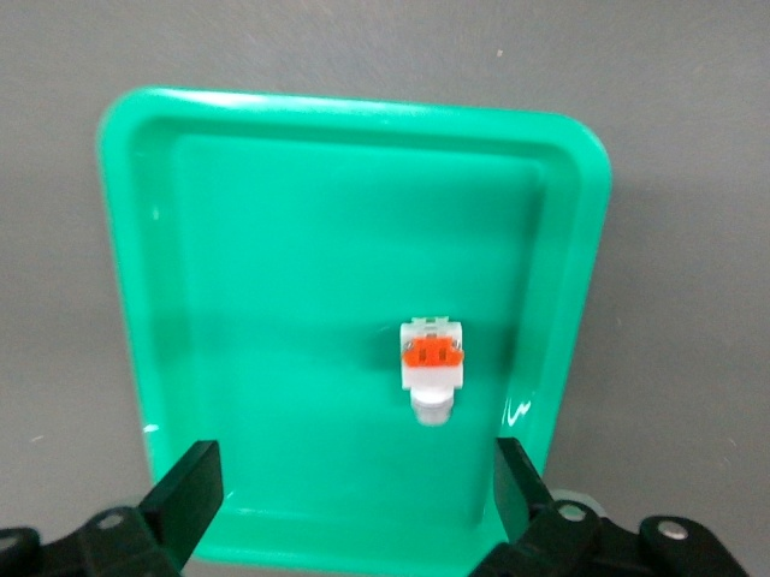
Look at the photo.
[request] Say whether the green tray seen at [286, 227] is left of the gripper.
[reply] Yes
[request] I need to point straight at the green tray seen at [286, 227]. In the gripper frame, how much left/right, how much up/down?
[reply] 5.0 cm left; 9.1 cm up
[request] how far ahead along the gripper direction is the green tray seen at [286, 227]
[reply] 12.1 cm
